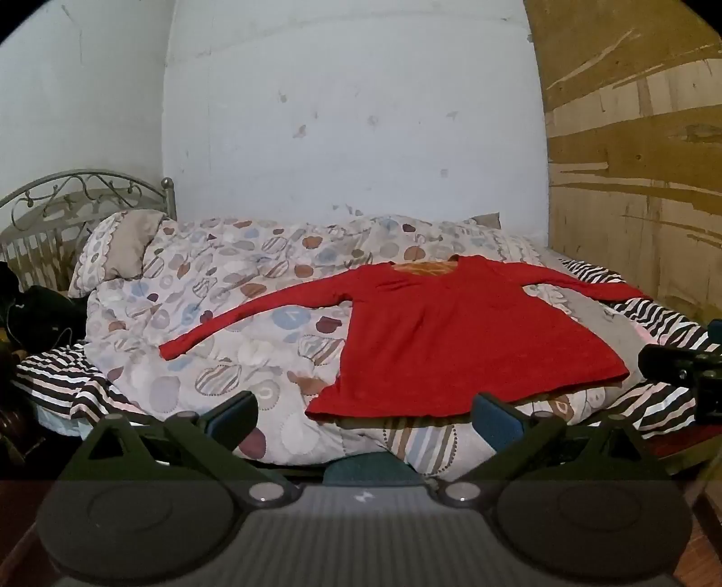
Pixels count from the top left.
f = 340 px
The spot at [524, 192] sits 5.4 ft from the camera.
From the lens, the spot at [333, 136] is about 5.5 ft away.
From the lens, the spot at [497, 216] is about 4.9 ft away.
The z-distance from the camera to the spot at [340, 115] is 5.3 ft.
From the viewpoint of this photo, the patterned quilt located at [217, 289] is 2.5 ft away.
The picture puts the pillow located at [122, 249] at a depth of 2.8 ft.
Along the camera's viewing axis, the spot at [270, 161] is 5.7 ft out.
